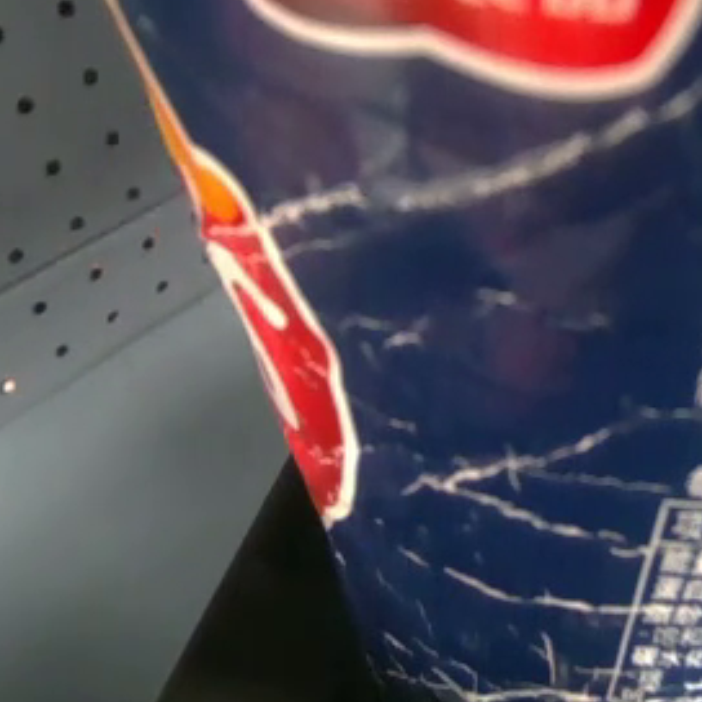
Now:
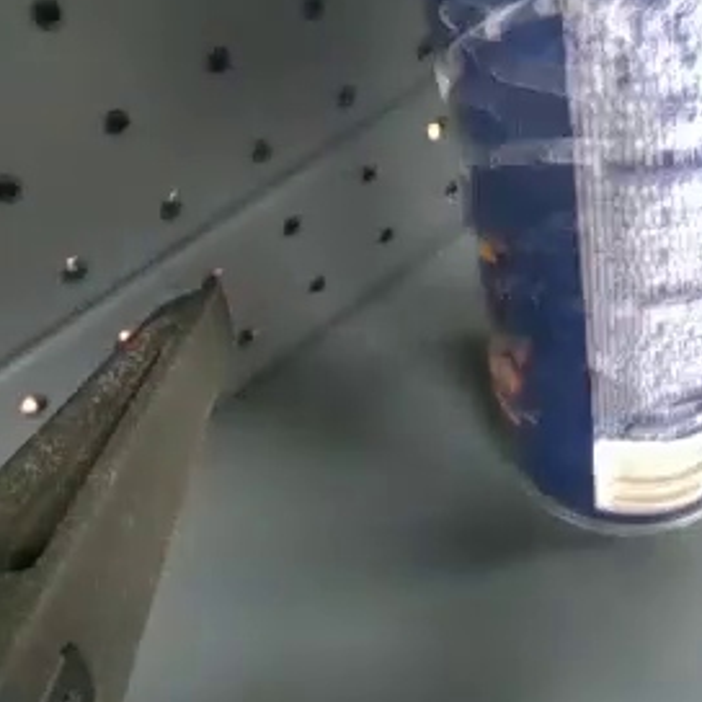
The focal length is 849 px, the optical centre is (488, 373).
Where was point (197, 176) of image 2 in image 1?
[94, 204]
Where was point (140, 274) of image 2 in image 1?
[54, 263]
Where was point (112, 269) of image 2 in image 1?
[38, 257]
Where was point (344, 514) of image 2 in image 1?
[184, 416]
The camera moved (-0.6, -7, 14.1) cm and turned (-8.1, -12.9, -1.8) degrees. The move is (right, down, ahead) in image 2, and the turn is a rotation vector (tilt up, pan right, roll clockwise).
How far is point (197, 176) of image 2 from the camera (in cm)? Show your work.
Match in image 1: (94, 204)
Lens distortion: small
Corrected for the turn = (94, 204) rotated by (8.1, 12.9, 1.8) degrees = (305, 83)
Disparity in x = 305 - 197 = 108 px
Pixels from centre = 305 - 488 = -183 px
Depth = (focal length * move right - pixels from centre * move ahead) / disparity = (849 * (-0.6) - (-183) * 14.1) / 108 = (-509.4 - (-2580.3)) / 108 = 2070.9 / 108 = 19.2 cm
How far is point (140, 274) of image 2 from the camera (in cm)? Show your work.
Match in image 1: (54, 263)
Lens distortion: small
Corrected for the turn = (54, 263) rotated by (8.1, 12.9, 1.8) degrees = (270, 142)
Disparity in y = 142 - 274 = -132 px
Pixels from centre = 142 - 373 = -231 px
Depth = (focal length * move down - pixels from centre * move ahead) / disparity = (849 * (-7) - (-231) * 14.1) / (-132) = (-5943 - (-3257.1)) / (-132) = -2685.9 / (-132) = 20.3 cm
